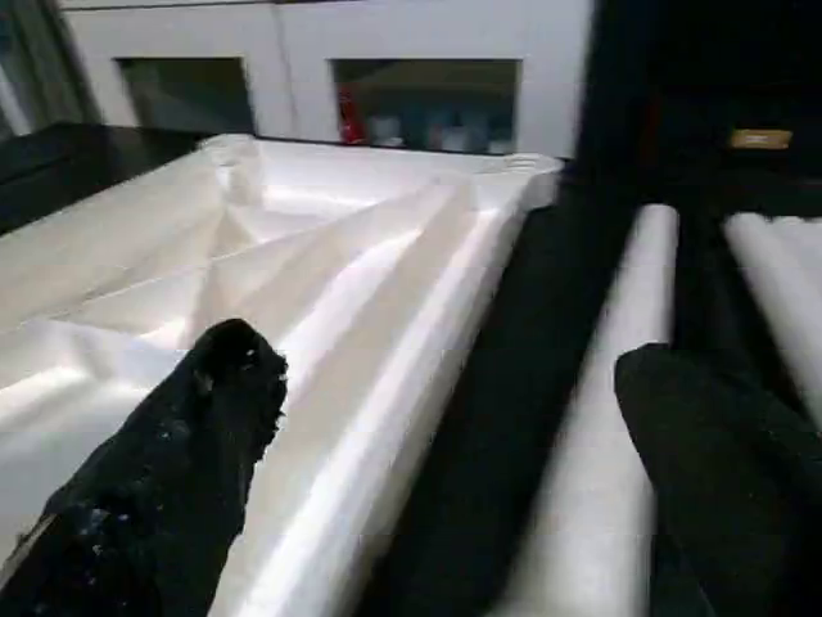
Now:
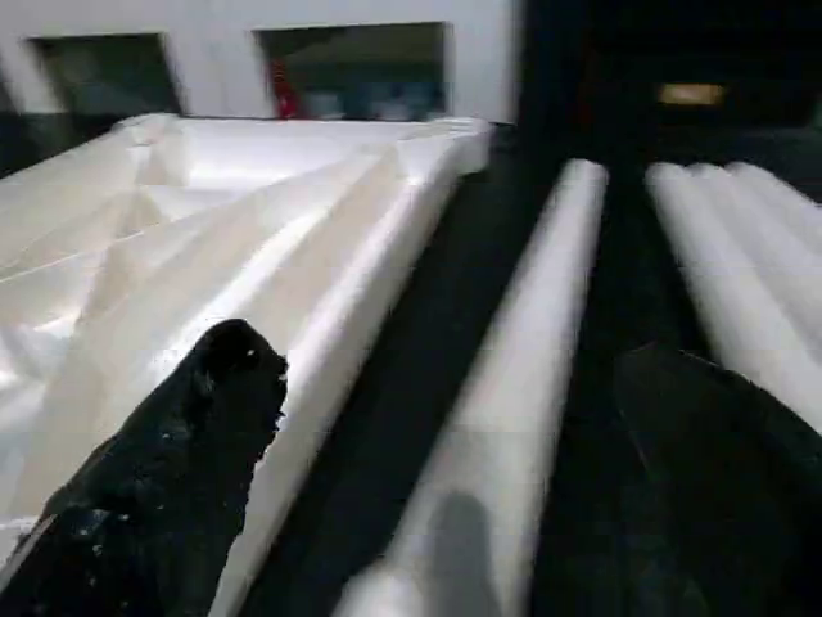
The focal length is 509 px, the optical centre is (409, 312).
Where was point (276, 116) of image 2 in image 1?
[344, 140]
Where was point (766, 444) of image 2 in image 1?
on the gripper
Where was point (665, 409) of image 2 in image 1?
on the gripper
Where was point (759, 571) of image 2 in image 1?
on the gripper
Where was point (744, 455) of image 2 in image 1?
on the gripper
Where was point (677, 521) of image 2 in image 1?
on the gripper
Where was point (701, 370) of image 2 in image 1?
on the gripper
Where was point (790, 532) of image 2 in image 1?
on the gripper
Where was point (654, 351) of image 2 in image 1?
on the gripper
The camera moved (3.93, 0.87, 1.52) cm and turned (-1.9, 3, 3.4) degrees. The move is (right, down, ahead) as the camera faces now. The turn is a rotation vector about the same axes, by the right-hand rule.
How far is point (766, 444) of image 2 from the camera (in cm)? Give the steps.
In image 1: it moves with the camera, so can't triangulate
Estimated depth ≈ 6.4 cm
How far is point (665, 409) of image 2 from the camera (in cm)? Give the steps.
In image 1: it moves with the camera, so can't triangulate
Estimated depth ≈ 8.3 cm
